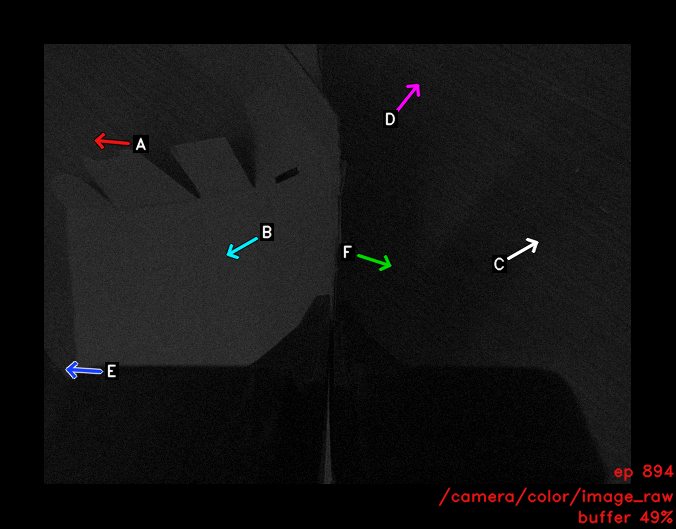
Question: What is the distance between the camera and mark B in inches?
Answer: 9.7 inches

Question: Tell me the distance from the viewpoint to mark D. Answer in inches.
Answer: 7.5 inches

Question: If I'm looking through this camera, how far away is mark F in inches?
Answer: 8.1 inches

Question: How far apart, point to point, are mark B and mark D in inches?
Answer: 6.2 inches

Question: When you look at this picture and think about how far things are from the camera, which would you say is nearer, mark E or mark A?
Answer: mark A

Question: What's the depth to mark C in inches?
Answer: 6.9 inches

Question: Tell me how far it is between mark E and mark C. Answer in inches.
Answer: 15.8 inches

